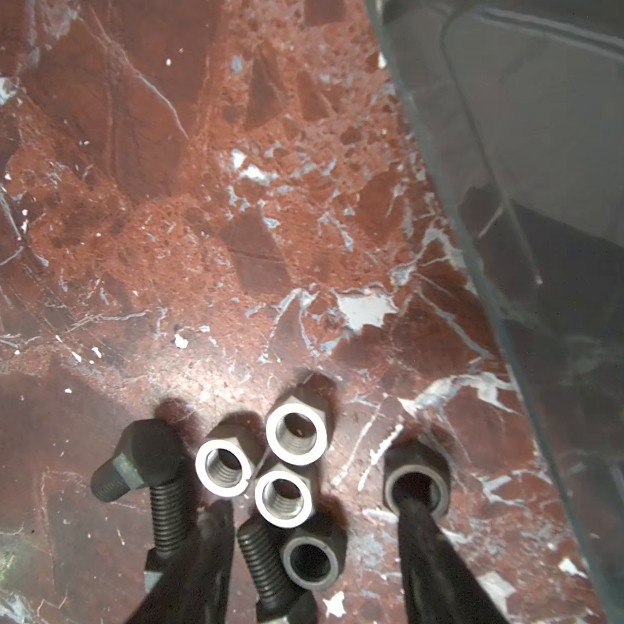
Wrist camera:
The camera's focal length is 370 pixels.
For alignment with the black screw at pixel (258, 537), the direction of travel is left.
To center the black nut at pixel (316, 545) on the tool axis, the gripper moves 0.3 centimeters to the right and 5.4 centimeters down.
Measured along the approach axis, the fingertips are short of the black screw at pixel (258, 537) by 3.2 centimeters.
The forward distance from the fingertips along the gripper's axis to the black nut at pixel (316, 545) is 2.7 centimeters.
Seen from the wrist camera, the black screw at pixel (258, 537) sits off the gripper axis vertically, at 5.6 centimeters down.
